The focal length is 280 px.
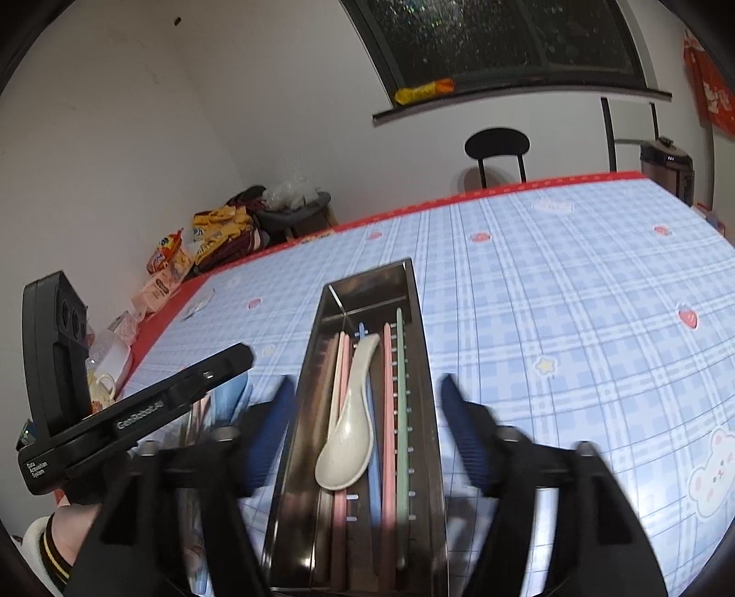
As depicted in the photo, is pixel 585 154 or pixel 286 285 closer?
pixel 286 285

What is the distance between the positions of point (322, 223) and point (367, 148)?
39.4 cm

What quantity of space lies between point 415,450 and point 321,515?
0.251 ft

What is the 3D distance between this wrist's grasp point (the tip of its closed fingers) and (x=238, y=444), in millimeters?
67

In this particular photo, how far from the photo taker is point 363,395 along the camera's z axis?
19.7 cm

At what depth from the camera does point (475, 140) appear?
83.2 cm

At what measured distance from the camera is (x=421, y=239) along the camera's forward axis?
0.388 metres

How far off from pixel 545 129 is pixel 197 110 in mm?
1615

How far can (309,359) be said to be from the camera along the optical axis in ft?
0.702

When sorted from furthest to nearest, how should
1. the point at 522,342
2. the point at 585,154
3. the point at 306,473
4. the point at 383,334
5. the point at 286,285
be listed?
the point at 585,154, the point at 286,285, the point at 383,334, the point at 522,342, the point at 306,473

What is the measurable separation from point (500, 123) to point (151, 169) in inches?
55.83

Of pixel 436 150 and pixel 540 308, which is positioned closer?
pixel 540 308

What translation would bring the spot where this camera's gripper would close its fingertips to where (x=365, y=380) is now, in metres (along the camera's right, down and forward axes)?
(-0.001, 0.020, 0.078)

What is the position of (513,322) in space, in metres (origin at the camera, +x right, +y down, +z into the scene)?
(0.124, 0.014, 0.214)

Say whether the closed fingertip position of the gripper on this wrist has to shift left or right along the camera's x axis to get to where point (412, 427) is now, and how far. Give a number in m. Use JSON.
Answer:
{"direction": "right", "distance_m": 0.031}

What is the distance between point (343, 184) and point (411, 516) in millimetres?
1277

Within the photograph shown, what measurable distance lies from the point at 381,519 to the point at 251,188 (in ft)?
4.305

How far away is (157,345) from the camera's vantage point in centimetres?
49.5

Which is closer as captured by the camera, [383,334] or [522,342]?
[522,342]

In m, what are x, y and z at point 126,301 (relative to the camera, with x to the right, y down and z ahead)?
(-0.802, -0.012, 0.694)

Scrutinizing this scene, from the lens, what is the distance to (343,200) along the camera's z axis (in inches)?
49.37

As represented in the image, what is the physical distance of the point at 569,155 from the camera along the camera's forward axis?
863mm

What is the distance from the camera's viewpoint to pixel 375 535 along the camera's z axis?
12.6cm

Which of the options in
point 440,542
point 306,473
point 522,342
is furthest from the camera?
point 522,342

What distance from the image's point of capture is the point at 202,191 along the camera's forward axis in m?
1.046

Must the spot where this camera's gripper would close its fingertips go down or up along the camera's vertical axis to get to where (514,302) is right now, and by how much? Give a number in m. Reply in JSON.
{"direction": "up", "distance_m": 0.039}

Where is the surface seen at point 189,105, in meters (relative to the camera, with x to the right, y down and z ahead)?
(-0.865, -0.977, 0.915)
